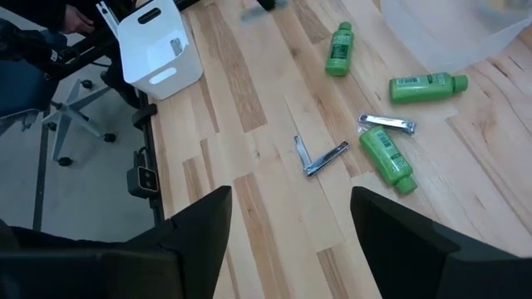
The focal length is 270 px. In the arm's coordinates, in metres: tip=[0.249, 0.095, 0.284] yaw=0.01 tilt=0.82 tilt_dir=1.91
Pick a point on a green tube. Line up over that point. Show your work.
Green tube: at (396, 170)
Going straight down, the gripper lands at: (344, 246)
Offset right in the picture ≈ 0.078 m
Offset up in the picture ≈ 0.092 m
Picture right, in the arm's axes = (cos(yaw), sin(yaw)) = (cos(0.01), sin(0.01)) = (1.000, 0.010)
Picture up, in the arm's axes = (-sin(yaw), cos(yaw)) = (-0.010, 1.000)
Move = offset right × picture right + offset up × picture up = 0.078 × (1.000, 0.010) + 0.092 × (-0.010, 1.000) = (0.077, 0.093) m
Target = tip + move = (0.249, 0.095) + (0.077, 0.093) = (0.326, 0.188) m
Length of the move = √(0.077² + 0.093²) = 0.121 m
Lined up before the move (within 0.02 m)? 0.121 ≥ 0.02, so no
